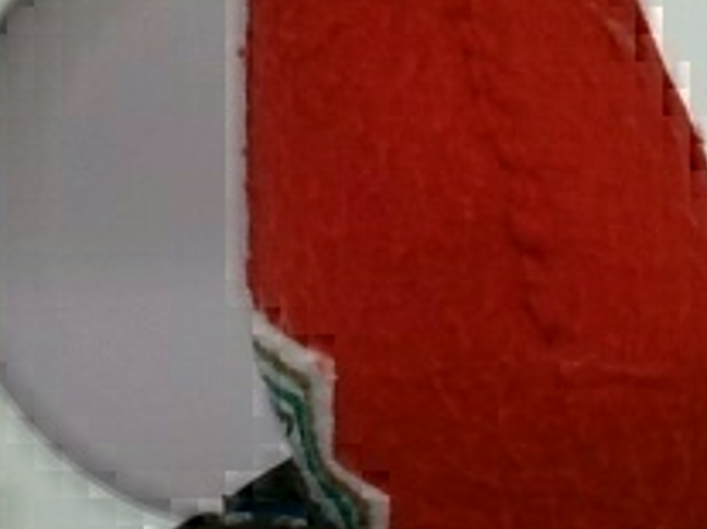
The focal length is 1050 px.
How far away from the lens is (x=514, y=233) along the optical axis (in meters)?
0.12

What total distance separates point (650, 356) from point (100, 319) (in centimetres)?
31.5

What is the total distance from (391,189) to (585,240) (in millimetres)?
23

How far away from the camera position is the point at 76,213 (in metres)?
0.40

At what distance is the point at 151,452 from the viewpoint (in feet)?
1.35

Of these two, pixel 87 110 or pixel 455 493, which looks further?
pixel 87 110

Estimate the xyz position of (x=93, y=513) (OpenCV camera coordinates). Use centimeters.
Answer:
(-10.2, 9.8, 40.9)

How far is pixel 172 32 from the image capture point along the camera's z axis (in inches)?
15.37

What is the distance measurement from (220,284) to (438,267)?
29.7cm

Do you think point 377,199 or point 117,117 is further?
point 117,117

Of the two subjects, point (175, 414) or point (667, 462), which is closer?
point (667, 462)

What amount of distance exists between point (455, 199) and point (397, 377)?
0.071 feet

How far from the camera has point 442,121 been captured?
12.4 centimetres

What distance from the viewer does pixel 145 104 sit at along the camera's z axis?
39.5 cm

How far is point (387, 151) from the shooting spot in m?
0.12

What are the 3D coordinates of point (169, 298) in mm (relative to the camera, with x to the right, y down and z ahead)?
(-72, 13, 411)

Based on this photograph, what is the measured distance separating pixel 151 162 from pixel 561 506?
0.31 meters

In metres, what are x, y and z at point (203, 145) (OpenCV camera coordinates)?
(-0.058, -0.046, 0.403)

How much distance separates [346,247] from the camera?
0.416ft

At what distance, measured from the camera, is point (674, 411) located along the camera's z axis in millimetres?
122
